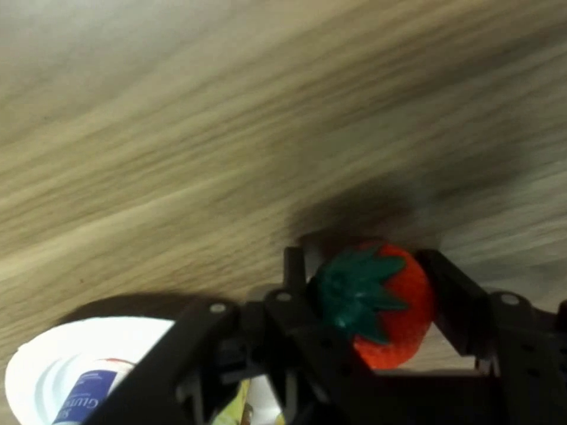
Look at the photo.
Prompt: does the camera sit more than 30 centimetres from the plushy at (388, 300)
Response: Nope

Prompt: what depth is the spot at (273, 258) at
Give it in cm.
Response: 18.0 centimetres

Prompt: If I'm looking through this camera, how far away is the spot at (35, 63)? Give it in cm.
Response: 14.3 centimetres

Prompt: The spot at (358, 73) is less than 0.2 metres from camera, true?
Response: Yep

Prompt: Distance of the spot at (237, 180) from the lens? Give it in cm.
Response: 15.9 centimetres

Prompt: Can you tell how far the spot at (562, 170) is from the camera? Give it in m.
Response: 0.141 metres

